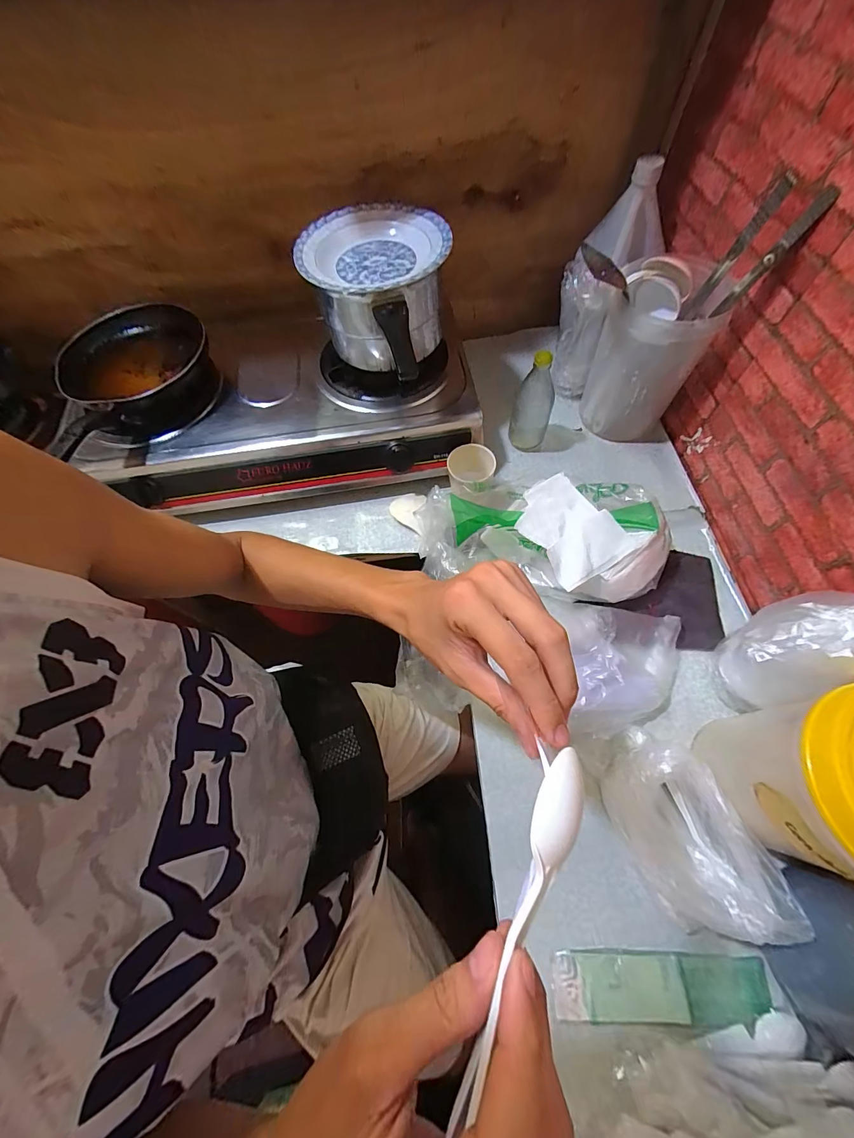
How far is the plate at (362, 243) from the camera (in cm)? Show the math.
Opposite edges: (292, 255), (452, 237)
Physical span ≈ 23.6 cm
Apparent span = √((452 - 292)² + (255 - 237)²) = 161 px
Focal length ≈ 390 px
Distance from the camera = focal length · physical span / apparent span = 390 · 23.6 / 161 = 57.2 cm
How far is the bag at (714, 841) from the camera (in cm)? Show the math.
Opposite edges: (629, 731), (794, 945)
Physical span ≈ 30.3 cm
Apparent span = √((794 - 629)² + (945 - 731)²) = 270 px
Distance from the camera = focal length · physical span / apparent span = 390 · 30.3 / 270 = 43.8 cm
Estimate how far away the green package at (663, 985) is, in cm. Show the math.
Opposite edges: (551, 984), (771, 996)
Physical span ≈ 23.3 cm
Apparent span = √((771 - 551)² + (996 - 984)²) = 220 px
Distance from the camera = focal length · physical span / apparent span = 390 · 23.3 / 220 = 41.3 cm
